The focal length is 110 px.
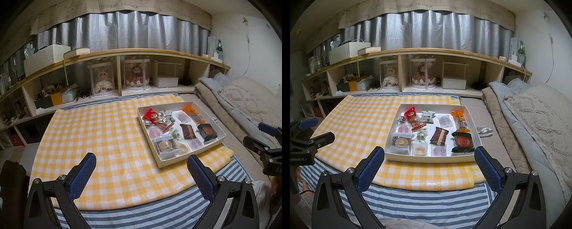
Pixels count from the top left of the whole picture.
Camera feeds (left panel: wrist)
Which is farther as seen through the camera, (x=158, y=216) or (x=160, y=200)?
(x=160, y=200)

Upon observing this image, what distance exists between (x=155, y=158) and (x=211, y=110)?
0.510 meters

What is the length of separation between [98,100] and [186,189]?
56.7 centimetres

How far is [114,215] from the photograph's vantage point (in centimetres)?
19.9

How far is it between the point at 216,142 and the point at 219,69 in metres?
0.798

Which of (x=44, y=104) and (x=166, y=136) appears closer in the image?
(x=166, y=136)

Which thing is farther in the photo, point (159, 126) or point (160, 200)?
point (159, 126)

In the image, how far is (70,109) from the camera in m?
0.512

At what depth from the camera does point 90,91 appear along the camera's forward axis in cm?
68.6

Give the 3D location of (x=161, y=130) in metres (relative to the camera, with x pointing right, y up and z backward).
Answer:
(0.077, -0.029, -0.427)

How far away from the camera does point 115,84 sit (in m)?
0.674

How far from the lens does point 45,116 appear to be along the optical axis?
1.767 feet

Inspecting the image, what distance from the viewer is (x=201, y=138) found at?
401mm

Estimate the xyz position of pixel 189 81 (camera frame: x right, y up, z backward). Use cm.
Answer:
(42.6, 36.6, -87.9)

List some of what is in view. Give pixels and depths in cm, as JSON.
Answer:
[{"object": "yellow-and-white checked cloth", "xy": [91, 133], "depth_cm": 39.8}]

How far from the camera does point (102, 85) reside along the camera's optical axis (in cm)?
61.1

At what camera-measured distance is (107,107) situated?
52.9cm

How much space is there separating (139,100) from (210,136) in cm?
38.1
